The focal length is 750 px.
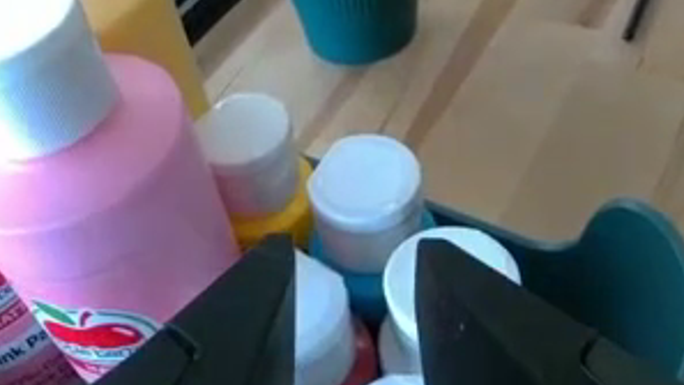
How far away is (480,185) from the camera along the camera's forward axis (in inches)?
11.87

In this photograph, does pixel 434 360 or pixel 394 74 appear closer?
pixel 434 360

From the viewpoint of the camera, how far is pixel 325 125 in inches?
13.21

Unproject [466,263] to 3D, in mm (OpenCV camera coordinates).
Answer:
(15, 9, 96)

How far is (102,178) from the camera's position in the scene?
131 millimetres

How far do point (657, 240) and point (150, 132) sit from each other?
0.390 feet

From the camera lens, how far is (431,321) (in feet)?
0.32

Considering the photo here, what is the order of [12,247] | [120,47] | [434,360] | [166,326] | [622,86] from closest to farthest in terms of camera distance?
[166,326], [434,360], [12,247], [120,47], [622,86]

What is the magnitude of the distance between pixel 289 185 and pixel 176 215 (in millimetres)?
54

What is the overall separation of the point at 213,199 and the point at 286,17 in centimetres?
25.0

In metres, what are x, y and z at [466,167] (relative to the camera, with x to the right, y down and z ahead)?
(0.050, -0.011, 0.308)

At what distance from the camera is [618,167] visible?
0.976 feet

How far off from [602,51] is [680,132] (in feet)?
0.19

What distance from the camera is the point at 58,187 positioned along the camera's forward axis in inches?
5.12

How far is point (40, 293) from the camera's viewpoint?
14.4 centimetres

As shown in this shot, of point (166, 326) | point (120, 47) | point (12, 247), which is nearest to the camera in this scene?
point (166, 326)

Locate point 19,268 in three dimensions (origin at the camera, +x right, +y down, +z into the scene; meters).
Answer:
(-0.061, 0.014, 0.138)

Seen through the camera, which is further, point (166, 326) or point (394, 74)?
point (394, 74)

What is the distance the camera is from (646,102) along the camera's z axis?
12.54 inches

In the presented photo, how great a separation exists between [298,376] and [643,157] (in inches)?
7.88

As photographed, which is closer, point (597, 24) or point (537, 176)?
point (537, 176)

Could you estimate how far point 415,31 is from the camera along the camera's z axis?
366 mm
